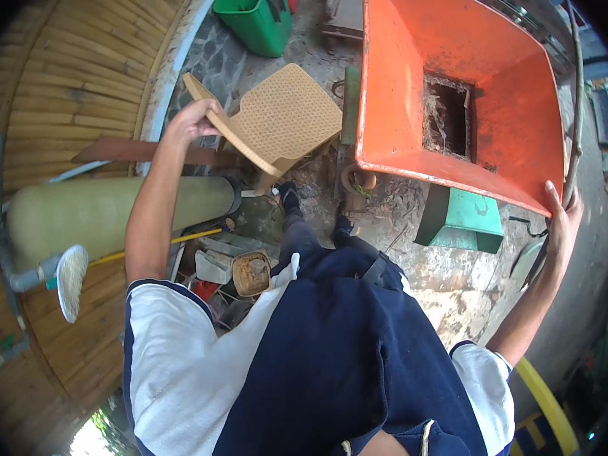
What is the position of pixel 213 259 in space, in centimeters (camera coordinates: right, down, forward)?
(-52.0, 18.1, 127.0)

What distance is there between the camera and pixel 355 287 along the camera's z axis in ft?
1.18

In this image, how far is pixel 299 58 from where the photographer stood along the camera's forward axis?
4.193ft

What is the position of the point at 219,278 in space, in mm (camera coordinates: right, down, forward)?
(-478, 282, 1241)

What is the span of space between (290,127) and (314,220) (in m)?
0.72

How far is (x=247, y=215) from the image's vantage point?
1519 mm

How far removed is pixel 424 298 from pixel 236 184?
154.2 cm

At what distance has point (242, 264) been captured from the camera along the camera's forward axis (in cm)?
133.3

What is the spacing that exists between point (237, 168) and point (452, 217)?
1360 millimetres

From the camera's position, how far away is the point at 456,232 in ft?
2.05

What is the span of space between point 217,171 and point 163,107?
0.77 metres

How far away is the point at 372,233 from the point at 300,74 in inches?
40.74

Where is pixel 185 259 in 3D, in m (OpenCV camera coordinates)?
(-0.765, 0.198, 1.368)

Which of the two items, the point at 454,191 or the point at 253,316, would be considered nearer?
the point at 253,316

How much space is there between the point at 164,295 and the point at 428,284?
1664 millimetres

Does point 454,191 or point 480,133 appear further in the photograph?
point 454,191

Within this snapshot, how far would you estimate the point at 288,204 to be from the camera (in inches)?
54.52

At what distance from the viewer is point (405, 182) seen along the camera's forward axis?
4.395 ft

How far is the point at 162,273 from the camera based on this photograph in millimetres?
324

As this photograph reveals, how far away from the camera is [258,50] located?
3.908 ft
